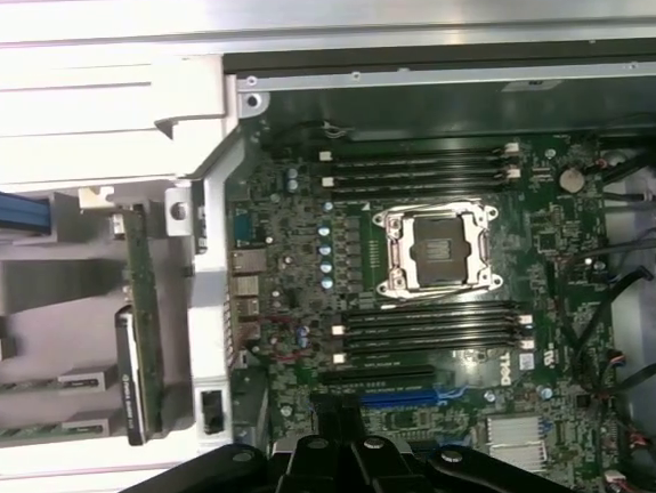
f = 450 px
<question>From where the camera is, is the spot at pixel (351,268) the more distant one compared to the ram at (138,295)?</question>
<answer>yes</answer>
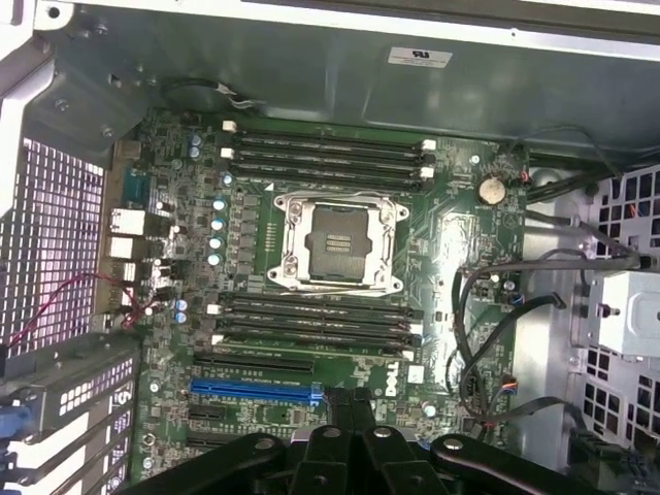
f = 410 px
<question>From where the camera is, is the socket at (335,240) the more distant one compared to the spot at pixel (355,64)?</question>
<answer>yes</answer>
